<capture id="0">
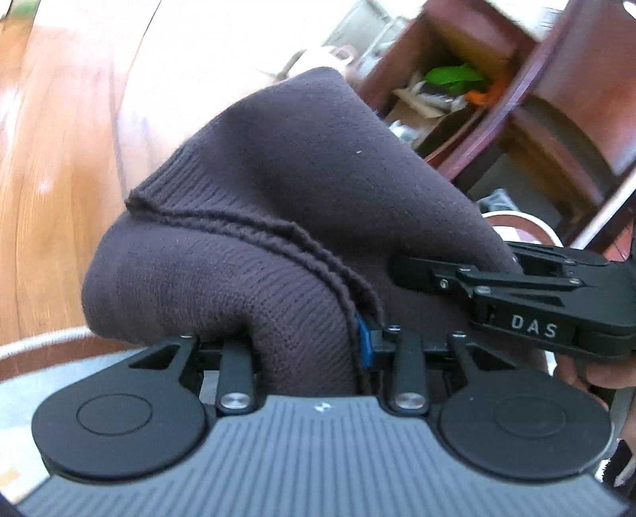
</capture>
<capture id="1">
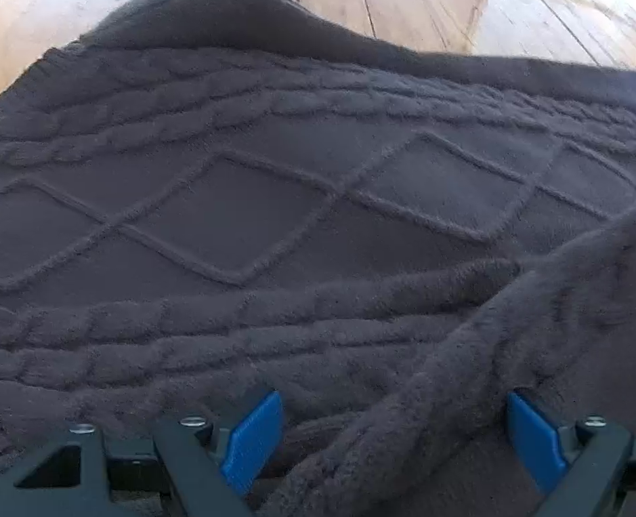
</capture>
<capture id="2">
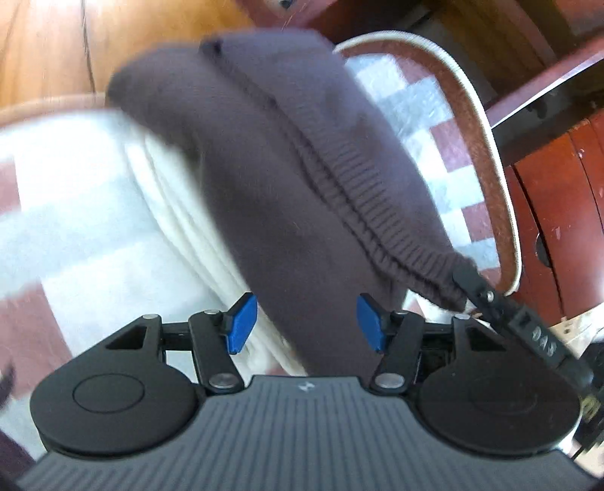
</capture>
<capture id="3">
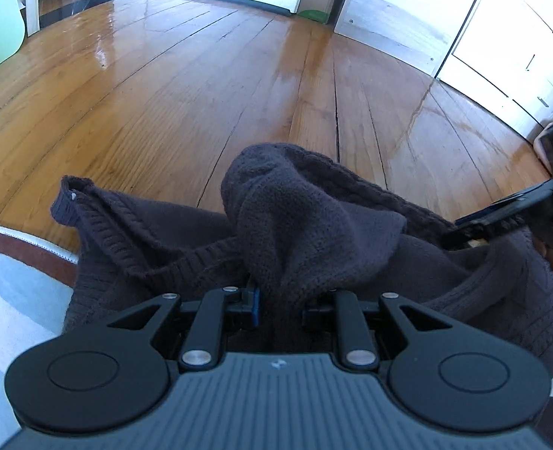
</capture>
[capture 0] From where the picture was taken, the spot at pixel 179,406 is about 58 millimetres away.
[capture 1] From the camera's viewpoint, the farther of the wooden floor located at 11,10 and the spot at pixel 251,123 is the wooden floor located at 11,10.
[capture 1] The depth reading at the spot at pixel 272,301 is 202 millimetres.
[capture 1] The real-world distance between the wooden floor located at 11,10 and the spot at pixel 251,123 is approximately 331 millimetres.
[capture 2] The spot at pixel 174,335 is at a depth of 88 millimetres.
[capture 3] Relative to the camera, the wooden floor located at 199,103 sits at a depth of 323 millimetres.
